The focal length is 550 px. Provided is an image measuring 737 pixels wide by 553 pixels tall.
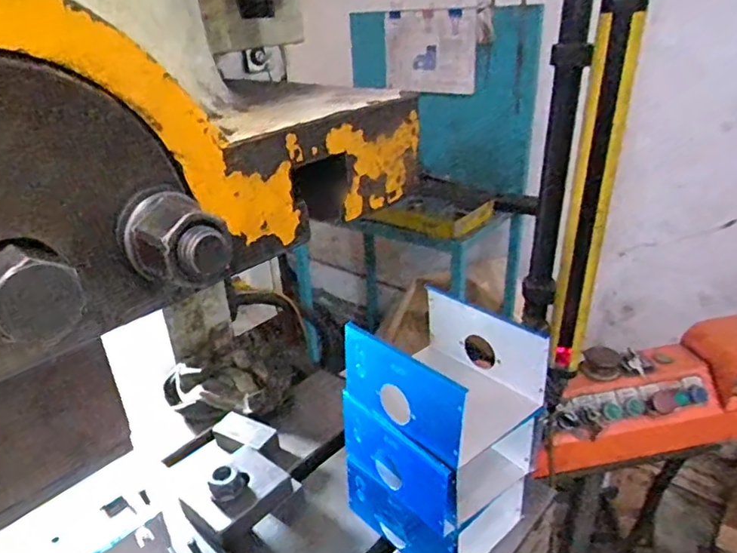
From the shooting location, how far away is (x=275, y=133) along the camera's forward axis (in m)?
0.261

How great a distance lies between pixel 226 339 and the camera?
0.849m

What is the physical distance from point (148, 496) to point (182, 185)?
1.536ft

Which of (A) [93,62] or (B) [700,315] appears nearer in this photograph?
(A) [93,62]

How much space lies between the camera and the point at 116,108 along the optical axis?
20.1cm

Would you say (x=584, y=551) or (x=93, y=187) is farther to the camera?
(x=584, y=551)

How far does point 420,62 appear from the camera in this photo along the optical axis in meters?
1.687

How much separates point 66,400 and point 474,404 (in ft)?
1.333

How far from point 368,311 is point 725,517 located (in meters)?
1.543

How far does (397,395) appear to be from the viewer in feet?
1.610

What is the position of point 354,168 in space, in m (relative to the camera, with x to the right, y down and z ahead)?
(-0.008, -0.060, 0.310)

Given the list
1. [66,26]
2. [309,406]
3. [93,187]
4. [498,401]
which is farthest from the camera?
[309,406]

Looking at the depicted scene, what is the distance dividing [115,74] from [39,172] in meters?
0.045

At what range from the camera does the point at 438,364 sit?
626 millimetres

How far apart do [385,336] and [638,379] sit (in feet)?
4.406

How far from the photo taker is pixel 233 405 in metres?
0.763

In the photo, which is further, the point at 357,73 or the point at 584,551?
the point at 357,73

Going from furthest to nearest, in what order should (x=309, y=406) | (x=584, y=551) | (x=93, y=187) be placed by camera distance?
(x=584, y=551)
(x=309, y=406)
(x=93, y=187)

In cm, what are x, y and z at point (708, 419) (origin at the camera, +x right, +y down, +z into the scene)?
(58.4, 24.8, 95.8)

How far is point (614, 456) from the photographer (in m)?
0.945

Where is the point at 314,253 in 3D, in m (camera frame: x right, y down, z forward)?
(-0.264, -0.111, 2.664)

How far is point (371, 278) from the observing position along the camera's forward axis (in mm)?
2502

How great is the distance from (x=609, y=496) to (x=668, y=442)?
0.716 meters
